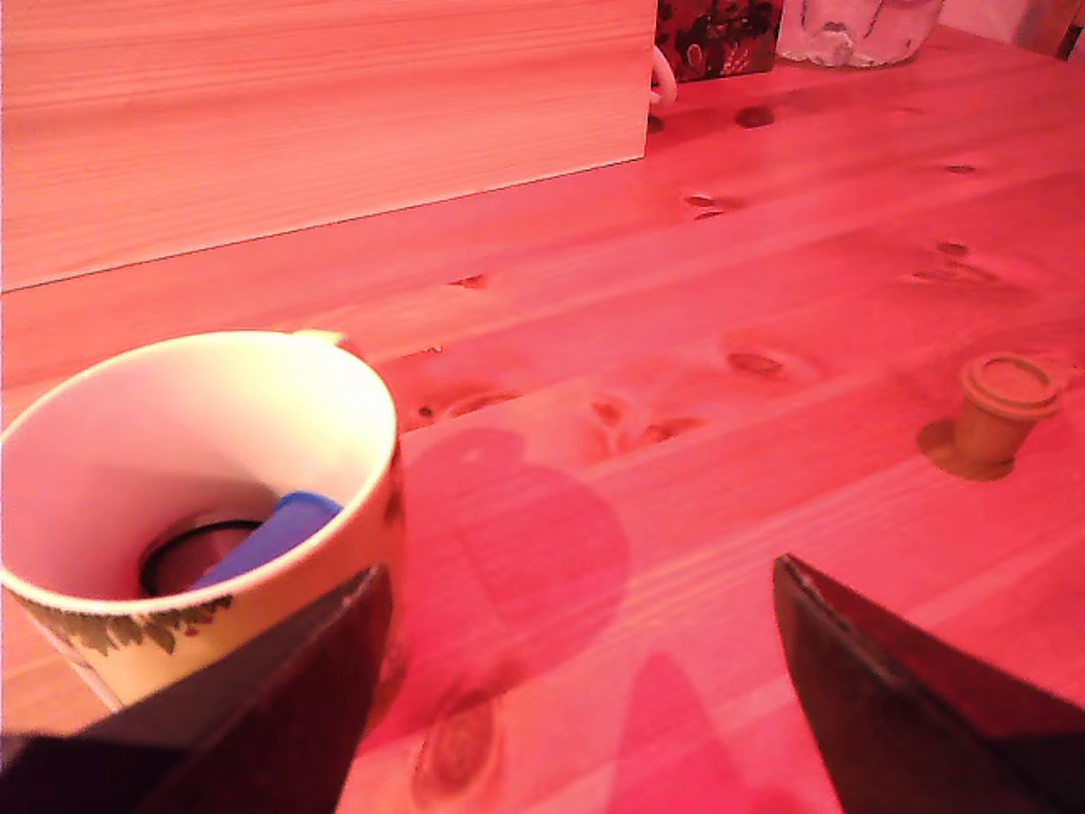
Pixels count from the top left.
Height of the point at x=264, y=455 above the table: 43mm
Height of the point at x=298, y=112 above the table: 61mm
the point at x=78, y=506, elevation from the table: 56mm
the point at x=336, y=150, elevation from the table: 39mm
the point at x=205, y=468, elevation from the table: 44mm
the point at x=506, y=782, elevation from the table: 0mm
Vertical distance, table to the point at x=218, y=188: 31mm
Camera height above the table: 188mm
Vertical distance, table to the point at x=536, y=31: 82mm
